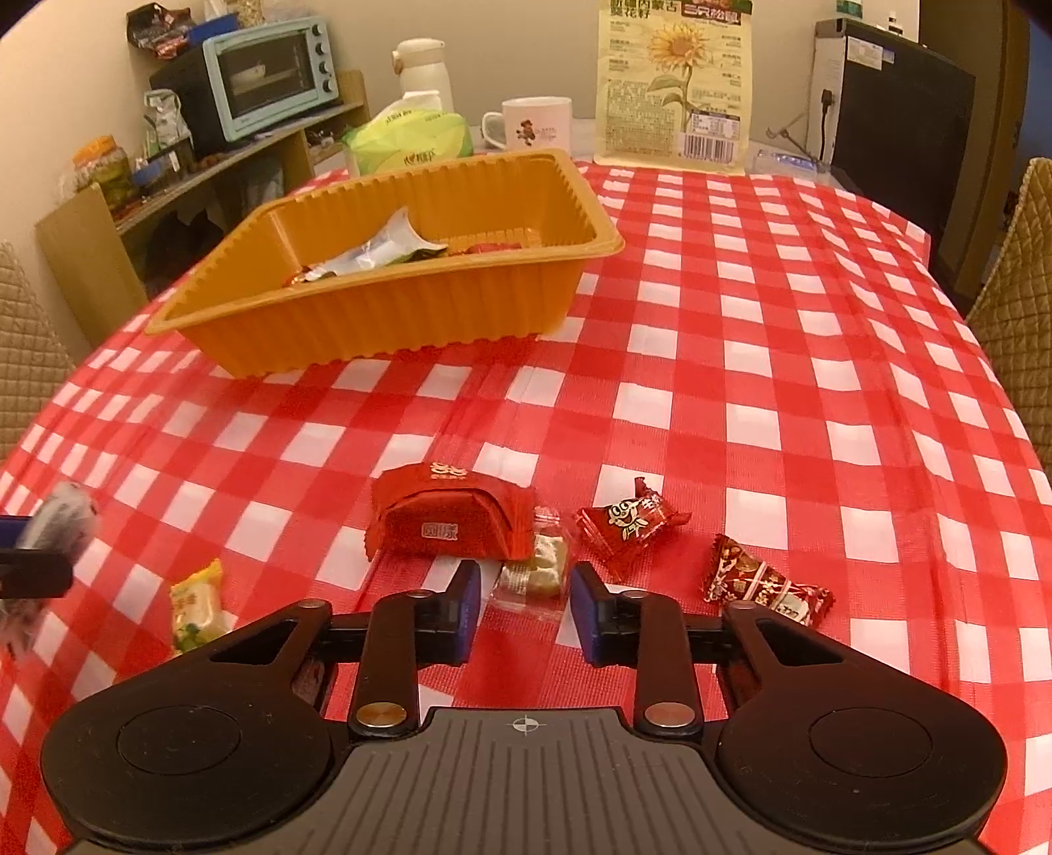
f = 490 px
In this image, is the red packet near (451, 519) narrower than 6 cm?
Yes.
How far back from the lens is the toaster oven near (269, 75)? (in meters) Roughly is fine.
About 0.87 m.
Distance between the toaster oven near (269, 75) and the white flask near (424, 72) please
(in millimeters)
About 829 mm.
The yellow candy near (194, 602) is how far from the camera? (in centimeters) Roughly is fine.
About 17 cm.
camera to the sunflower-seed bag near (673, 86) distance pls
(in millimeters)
About 448 mm.
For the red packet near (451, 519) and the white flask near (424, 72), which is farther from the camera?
The white flask.
